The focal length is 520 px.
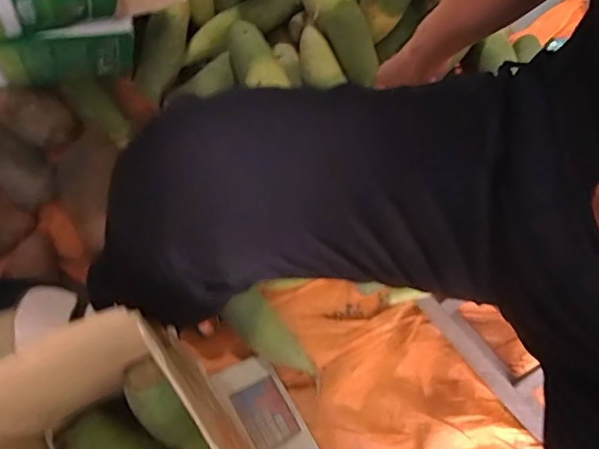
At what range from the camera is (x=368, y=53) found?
2.464 feet

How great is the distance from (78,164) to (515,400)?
2.105 ft

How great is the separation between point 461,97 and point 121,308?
0.298 m

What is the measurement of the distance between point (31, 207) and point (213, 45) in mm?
331

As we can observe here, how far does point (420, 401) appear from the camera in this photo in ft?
2.164

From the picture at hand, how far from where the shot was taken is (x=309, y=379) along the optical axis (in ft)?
2.196

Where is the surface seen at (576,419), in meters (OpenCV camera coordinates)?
(0.229, 0.160, 0.407)

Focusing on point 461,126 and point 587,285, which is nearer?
point 587,285

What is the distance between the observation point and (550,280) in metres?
0.362

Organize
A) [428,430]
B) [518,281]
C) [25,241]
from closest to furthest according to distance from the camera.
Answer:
[518,281] → [428,430] → [25,241]

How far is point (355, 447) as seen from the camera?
0.636 metres

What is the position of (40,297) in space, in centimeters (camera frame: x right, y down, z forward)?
(-27.1, 7.8, 59.3)

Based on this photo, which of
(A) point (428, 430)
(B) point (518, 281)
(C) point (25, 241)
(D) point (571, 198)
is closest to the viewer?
(D) point (571, 198)

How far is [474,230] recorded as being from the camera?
15.68 inches

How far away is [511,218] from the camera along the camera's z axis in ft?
1.223

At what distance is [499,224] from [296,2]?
1.735ft

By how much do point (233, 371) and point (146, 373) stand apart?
0.673ft

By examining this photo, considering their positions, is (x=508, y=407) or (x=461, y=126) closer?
(x=461, y=126)

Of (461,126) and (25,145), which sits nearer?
(461,126)

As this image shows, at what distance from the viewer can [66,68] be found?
0.735 metres

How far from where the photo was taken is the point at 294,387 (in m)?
0.668

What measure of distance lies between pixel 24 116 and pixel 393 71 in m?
0.495

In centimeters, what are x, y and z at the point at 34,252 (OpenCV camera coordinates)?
(-32.4, 3.5, 69.5)
